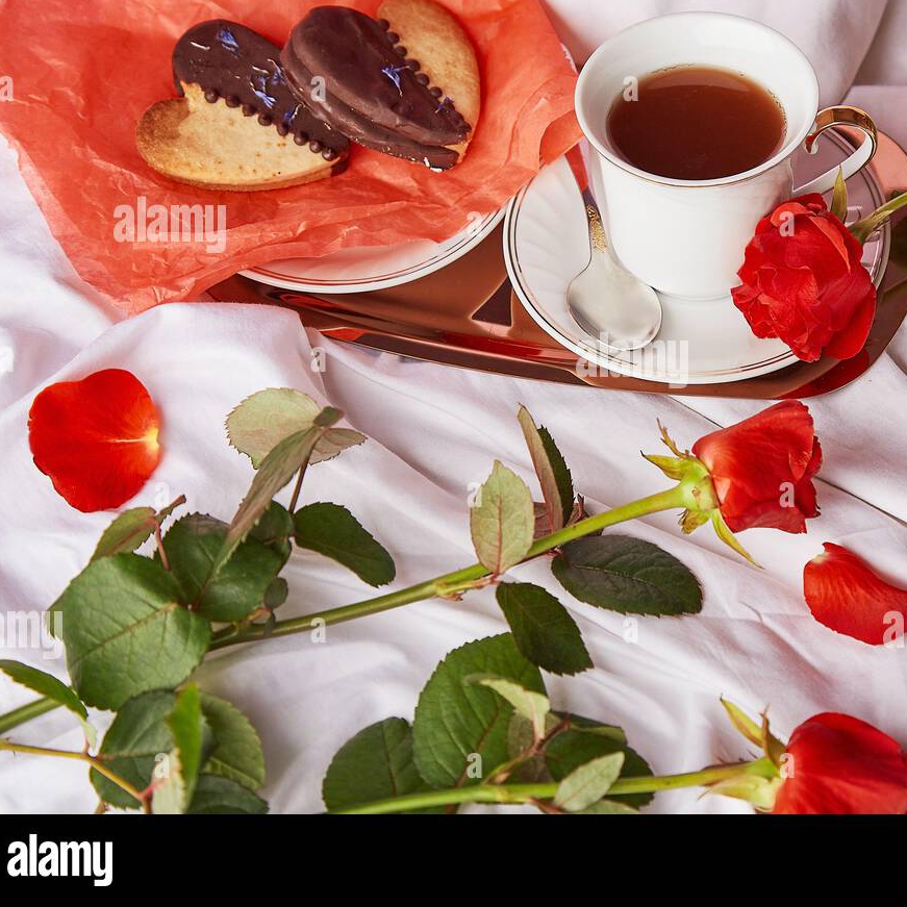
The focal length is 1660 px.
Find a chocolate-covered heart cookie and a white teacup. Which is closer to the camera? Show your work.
Chocolate-covered heart cookie: pixel (234, 117), depth ≈ 69.4 cm
White teacup: pixel (722, 207), depth ≈ 60.5 cm
Depths: 60.5 < 69.4
Answer: white teacup
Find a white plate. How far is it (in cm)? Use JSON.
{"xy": [682, 326], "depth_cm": 64.9}
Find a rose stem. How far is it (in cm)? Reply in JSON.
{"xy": [551, 789], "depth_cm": 50.2}
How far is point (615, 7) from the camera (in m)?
0.72
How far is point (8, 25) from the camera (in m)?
0.69
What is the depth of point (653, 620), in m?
0.58
